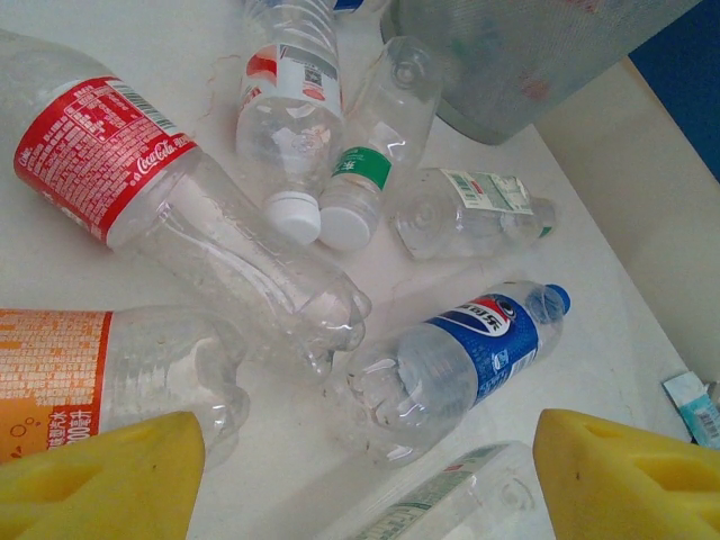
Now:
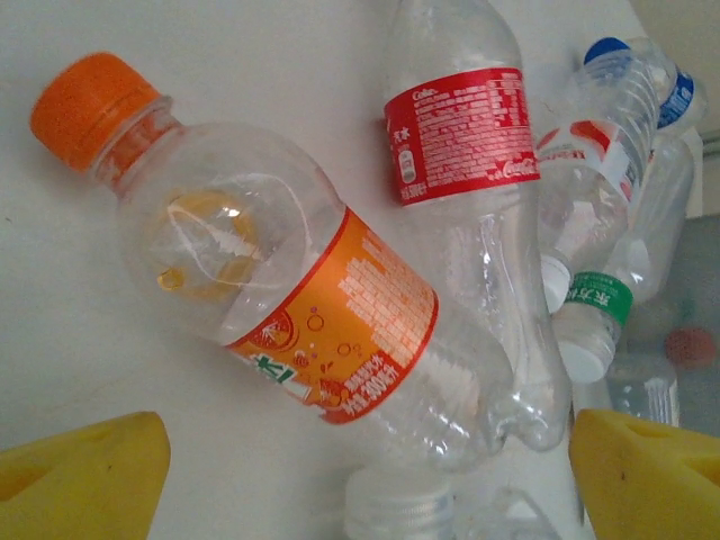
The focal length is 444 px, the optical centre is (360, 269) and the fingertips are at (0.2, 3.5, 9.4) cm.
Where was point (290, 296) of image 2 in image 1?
out of view
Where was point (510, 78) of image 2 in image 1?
[85, 92]
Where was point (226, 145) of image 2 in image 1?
out of view
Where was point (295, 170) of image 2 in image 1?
out of view
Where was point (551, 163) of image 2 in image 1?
[243, 112]
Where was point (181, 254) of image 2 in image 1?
out of view
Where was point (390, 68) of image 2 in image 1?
out of view
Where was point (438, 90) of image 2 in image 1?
[31, 146]
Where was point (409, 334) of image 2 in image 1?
[78, 375]
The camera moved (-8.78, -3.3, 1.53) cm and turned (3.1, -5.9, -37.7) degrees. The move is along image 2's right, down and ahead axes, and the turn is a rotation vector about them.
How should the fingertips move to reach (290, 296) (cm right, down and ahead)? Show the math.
In image 1: out of view, so can't triangulate
Depth by eye ~ 10.8 cm
Right of the camera = (x - centre x) * depth / focal length = (290 - 360) * 10.8 / 444 = -1.7 cm
Down from the camera = (y - centre y) * depth / focal length = (296 - 269) * 10.8 / 444 = 0.7 cm
Offset = (right, down, depth) - fingertips = (-1.7, 0.7, 10.8) - (0.2, 3.5, 9.4) = (-1.9, -2.8, 1.4) cm
If I closed now, would that point be between the fingertips? no
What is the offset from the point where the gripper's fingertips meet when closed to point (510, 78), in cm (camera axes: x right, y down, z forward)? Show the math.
In image 1: (85, 92)
Lens distortion: small
Without the rotation = (85, 92) rotated by (-3.1, 5.9, 37.7) degrees = (292, 17)
Parallax in x = 292 - 510 = -218 px
Pixels from centre = 292 - 360 = -68 px
Depth = (focal length * move right - pixels from centre * move ahead) / parallax = (444 * (-8.78) - (-68) * 1.53) / (-218) = (-3898.32 - (-104.04)) / (-218) = -3794.28 / (-218) = 17.4 cm
Right of the camera = (x - centre x) * depth / focal length = (510 - 360) * 17.4 / 444 = 5.9 cm
Down from the camera = (y - centre y) * depth / focal length = (78 - 269) * 17.4 / 444 = -7.5 cm
Offset = (right, down, depth) - fingertips = (5.9, -7.5, 17.4) - (0.2, 3.5, 9.4) = (5.7, -11.0, 8.0) cm
If I closed now, would that point be between the fingertips? no
